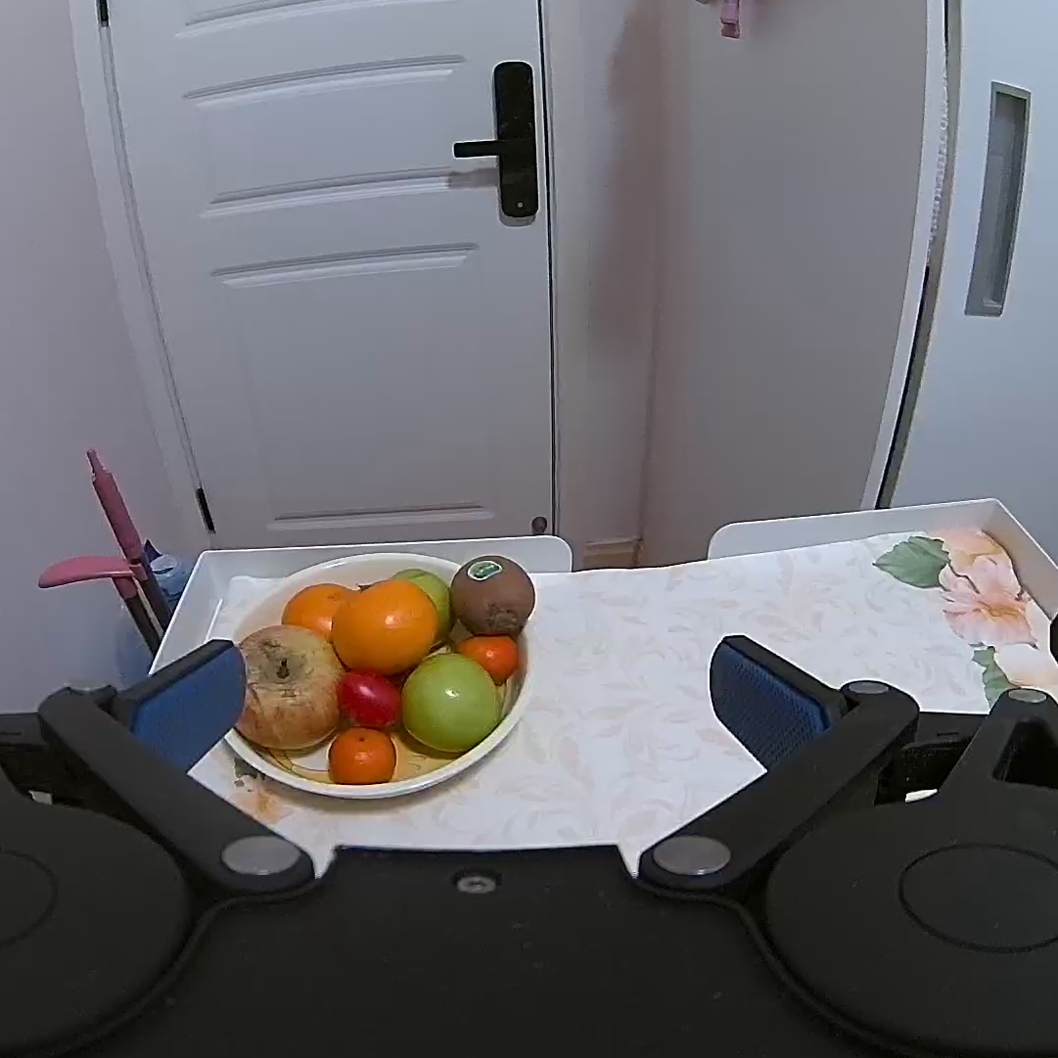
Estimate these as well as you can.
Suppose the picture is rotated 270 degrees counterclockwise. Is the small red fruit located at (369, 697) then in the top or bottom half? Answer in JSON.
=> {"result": "top"}
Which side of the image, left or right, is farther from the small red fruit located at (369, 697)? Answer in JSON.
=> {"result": "right"}
